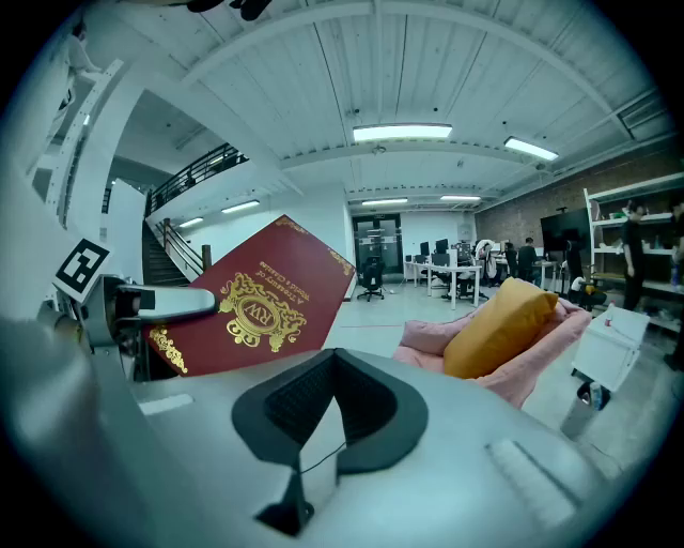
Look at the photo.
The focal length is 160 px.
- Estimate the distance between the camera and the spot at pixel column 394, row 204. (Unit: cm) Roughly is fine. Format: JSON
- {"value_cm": 481}
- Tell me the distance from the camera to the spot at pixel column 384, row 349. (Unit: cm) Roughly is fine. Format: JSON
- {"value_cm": 164}
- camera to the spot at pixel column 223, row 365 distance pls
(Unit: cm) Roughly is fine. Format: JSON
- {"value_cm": 12}
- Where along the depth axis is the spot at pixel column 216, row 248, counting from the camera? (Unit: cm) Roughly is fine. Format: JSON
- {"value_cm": 436}
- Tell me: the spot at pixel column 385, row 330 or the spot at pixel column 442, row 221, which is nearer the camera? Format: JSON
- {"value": "spot at pixel column 385, row 330"}
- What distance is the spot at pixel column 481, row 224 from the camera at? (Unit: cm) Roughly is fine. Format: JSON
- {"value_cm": 442}
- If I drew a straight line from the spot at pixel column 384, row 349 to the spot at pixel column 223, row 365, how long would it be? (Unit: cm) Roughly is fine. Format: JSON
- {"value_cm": 181}
